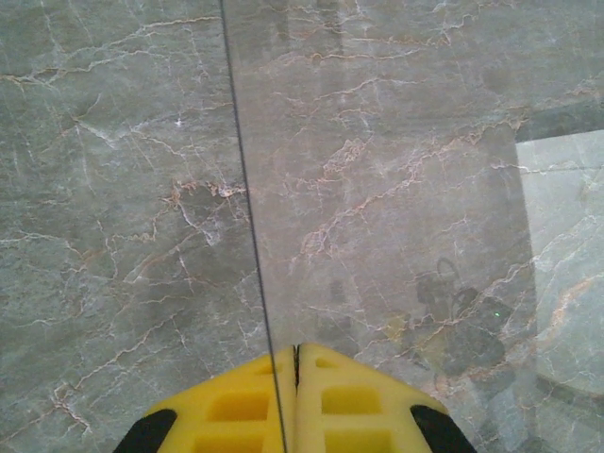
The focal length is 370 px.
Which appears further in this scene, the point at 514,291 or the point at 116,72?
the point at 514,291

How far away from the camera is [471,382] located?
0.583ft

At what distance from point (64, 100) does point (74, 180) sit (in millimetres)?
29

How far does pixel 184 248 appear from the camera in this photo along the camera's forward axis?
0.476ft

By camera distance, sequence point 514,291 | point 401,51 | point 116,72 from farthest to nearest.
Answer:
point 514,291 → point 401,51 → point 116,72

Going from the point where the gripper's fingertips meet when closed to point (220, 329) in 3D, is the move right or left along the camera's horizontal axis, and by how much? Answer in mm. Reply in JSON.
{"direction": "left", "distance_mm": 32}

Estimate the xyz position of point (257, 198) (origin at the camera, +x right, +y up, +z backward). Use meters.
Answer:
(-0.016, 0.012, -0.150)

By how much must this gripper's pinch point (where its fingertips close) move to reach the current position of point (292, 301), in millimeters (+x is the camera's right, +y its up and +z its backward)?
(-3, 4, -62)

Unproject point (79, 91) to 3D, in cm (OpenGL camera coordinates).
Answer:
(-7.9, 4.9, -13.3)

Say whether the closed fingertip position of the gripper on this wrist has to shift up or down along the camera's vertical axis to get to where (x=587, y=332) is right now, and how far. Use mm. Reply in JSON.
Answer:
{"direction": "down", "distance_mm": 20}

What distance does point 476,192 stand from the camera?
0.561 ft

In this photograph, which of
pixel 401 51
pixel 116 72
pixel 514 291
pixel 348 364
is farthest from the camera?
pixel 514 291

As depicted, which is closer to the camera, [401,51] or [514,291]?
[401,51]

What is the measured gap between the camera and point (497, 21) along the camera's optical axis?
0.550 ft

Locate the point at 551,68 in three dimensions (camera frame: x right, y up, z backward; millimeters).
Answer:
(121, 76, -175)

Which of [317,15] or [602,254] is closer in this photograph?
[317,15]

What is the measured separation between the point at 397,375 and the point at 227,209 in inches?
4.21

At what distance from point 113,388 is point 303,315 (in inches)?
3.12

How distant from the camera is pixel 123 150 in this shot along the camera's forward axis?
13.8cm

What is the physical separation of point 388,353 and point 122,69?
0.159 meters

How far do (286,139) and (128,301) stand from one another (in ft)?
0.290

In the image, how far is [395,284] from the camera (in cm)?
16.6

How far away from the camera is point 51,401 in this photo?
0.138 metres

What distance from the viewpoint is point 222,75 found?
0.471 feet

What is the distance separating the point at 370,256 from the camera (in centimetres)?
16.2

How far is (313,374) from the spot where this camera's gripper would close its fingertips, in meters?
0.020

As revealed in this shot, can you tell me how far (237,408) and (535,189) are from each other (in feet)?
0.570
